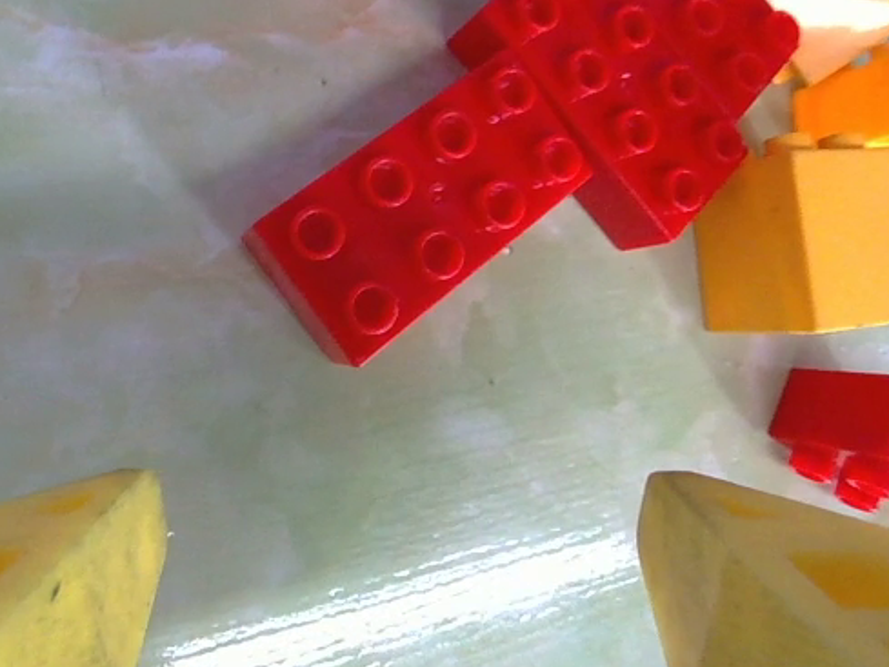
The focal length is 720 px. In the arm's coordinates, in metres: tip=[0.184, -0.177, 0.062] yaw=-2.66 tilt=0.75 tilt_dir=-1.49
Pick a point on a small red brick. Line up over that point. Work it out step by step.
Small red brick: at (875, 440)
Where the gripper would land: (315, 428)
Gap right in the image ~ 0.116 m
Gap up in the image ~ -0.002 m
Image right, in the arm's axes = (cos(yaw), sin(yaw)) = (cos(-2.66), sin(-2.66)) = (-0.886, -0.463)
Image up, in the arm's axes = (-sin(yaw), cos(yaw)) = (0.463, -0.886)
Move = gap right * image right + gap up * image up = 0.116 * (-0.886, -0.463) + (-0.002) * (0.463, -0.886) = (-0.104, -0.052) m
Target = tip + move = (0.184, -0.177) + (-0.104, -0.052) = (0.080, -0.229) m
Length of the move = sqrt((-0.104)**2 + (-0.052)**2) = 0.116 m
Lined up to begin with (within 0.02 m)? 0.116 >= 0.02, so no
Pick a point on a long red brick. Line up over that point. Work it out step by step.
Long red brick: at (420, 209)
Where the gripper would land: (315, 428)
Gap right in the image ~ 0.012 m
Gap up in the image ~ 0.041 m
Image right, in the arm's axes = (cos(yaw), sin(yaw)) = (cos(-2.66), sin(-2.66)) = (-0.886, -0.463)
Image up, in the arm's axes = (-sin(yaw), cos(yaw)) = (0.463, -0.886)
Move = gap right * image right + gap up * image up = 0.012 * (-0.886, -0.463) + 0.041 * (0.463, -0.886) = (0.008, -0.042) m
Target = tip + move = (0.184, -0.177) + (0.008, -0.042) = (0.192, -0.219) m
Length of the move = sqrt(0.008**2 + (-0.042)**2) = 0.043 m
Lined up to begin with (within 0.02 m)? 0.043 >= 0.02, so no
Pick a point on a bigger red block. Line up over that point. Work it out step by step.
Bigger red block: at (639, 77)
Where the gripper would land: (315, 428)
Gap right in the image ~ 0.061 m
Gap up in the image ~ 0.073 m
Image right, in the arm's axes = (cos(yaw), sin(yaw)) = (cos(-2.66), sin(-2.66)) = (-0.886, -0.463)
Image up, in the arm's axes = (-sin(yaw), cos(yaw)) = (0.463, -0.886)
Move = gap right * image right + gap up * image up = 0.061 * (-0.886, -0.463) + 0.073 * (0.463, -0.886) = (-0.020, -0.093) m
Target = tip + move = (0.184, -0.177) + (-0.020, -0.093) = (0.164, -0.270) m
Length of the move = sqrt((-0.020)**2 + (-0.093)**2) = 0.095 m
Lined up to begin with (within 0.02 m)? 0.095 >= 0.02, so no
